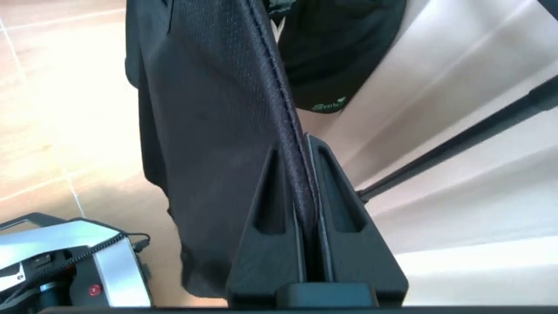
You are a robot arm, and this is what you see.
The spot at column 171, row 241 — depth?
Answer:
1089mm
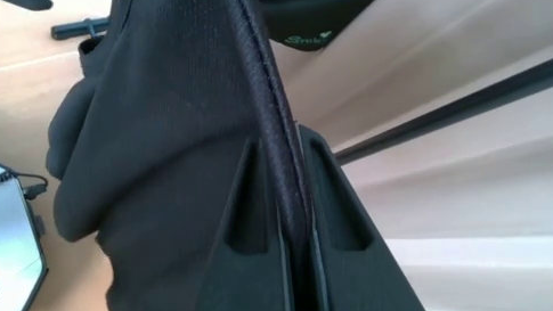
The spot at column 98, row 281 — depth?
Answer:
1055mm
